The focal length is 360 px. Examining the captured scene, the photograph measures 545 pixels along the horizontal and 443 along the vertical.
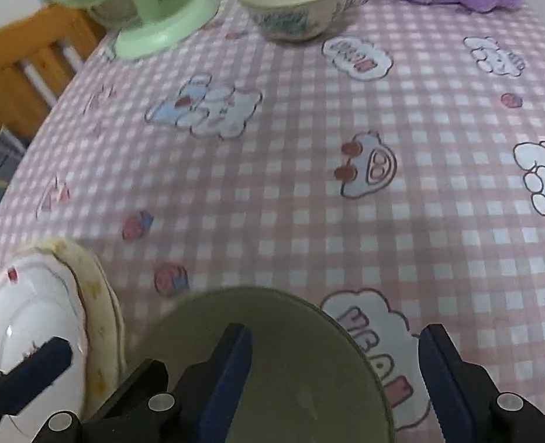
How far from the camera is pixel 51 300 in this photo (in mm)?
244

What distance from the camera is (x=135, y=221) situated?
0.990 feet

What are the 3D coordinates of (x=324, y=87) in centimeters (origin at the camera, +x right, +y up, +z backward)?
(4.7, 13.1, -33.3)

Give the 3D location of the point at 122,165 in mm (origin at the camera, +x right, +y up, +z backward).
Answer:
(-155, 58, -345)

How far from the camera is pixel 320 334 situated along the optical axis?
12.8 centimetres

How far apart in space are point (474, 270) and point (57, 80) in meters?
0.901

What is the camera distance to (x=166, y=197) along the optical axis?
1.003 feet

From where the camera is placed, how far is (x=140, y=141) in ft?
1.166

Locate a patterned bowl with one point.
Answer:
[296,1]

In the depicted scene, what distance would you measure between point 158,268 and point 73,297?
0.246 feet

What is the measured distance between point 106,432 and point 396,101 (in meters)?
0.323

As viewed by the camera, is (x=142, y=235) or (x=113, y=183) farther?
(x=113, y=183)

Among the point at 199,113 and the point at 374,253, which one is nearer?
the point at 374,253

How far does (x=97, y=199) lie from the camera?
1.080ft

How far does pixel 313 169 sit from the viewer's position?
283mm

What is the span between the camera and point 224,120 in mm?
339

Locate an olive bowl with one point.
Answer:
(279,431)

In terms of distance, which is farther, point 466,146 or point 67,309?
point 466,146

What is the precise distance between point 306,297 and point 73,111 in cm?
42.2
